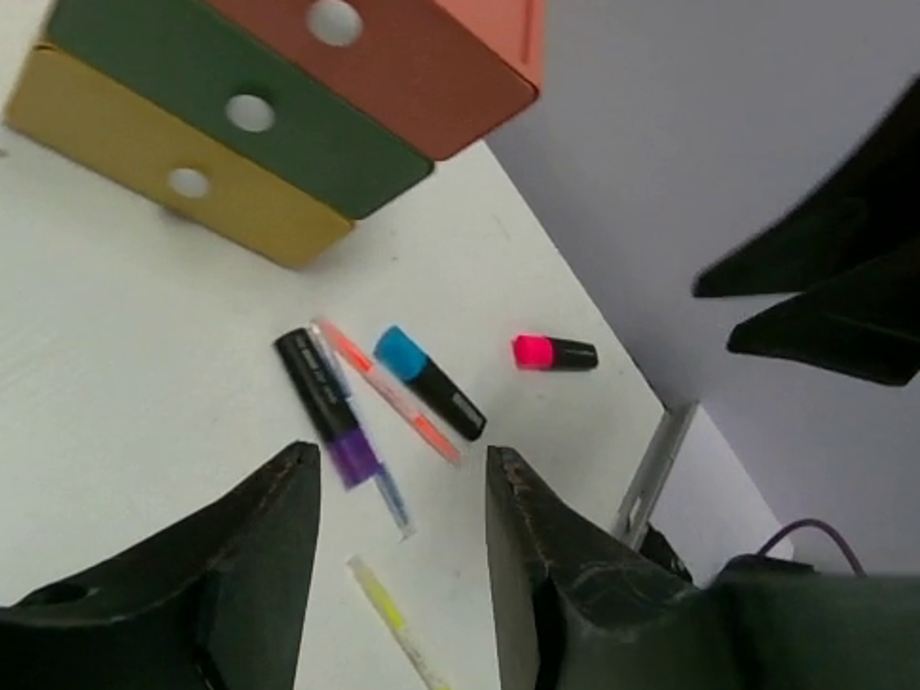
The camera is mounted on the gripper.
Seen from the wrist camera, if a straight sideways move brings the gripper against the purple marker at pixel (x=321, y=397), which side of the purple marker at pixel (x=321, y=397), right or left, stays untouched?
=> left
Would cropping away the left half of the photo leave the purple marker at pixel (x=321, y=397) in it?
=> no
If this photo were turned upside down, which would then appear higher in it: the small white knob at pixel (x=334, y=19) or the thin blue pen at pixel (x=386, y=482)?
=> the thin blue pen
